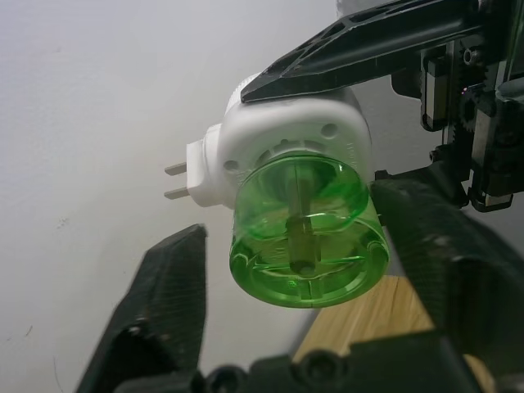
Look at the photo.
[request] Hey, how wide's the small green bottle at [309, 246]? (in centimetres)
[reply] 4.6 centimetres
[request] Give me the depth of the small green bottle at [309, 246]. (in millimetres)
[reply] 96 millimetres
